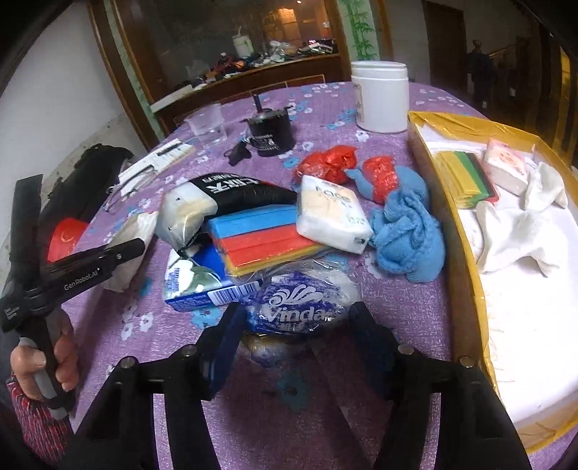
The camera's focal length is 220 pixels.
Query: Depth of the point at (391, 116) minus depth of the blue pouch located at (297, 311)? [inches]
Result: Approx. 6.0 inches
Query: Depth of the point at (311, 439) from the viewer? [inches]
Result: Approx. 3.1 inches
Query: What's farther from the viewpoint: the point at (192, 102) or the point at (131, 294)?
Result: The point at (192, 102)
Query: How far from the camera would you say the point at (317, 182) is? [inches]
Result: Approx. 6.7 inches
Query: What's the 3D distance the point at (317, 182) to the blue pouch located at (297, 311)? [inches]
Result: Approx. 4.1 inches
Query: Assess if the point at (343, 189) is at a larger distance from the camera than the point at (317, 387). True or false?
Result: True
